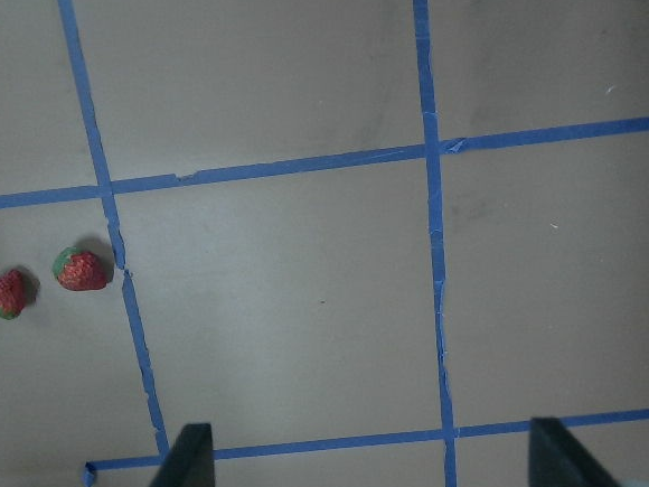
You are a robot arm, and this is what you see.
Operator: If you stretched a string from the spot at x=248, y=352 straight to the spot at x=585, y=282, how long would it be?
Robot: Roughly 26.8 cm.
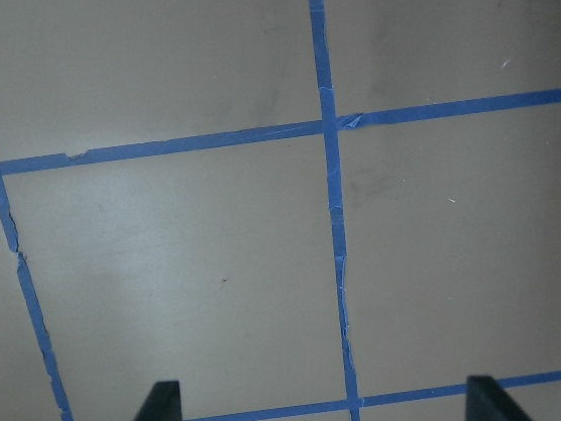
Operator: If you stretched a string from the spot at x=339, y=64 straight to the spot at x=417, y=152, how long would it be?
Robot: Roughly 8.5 cm.
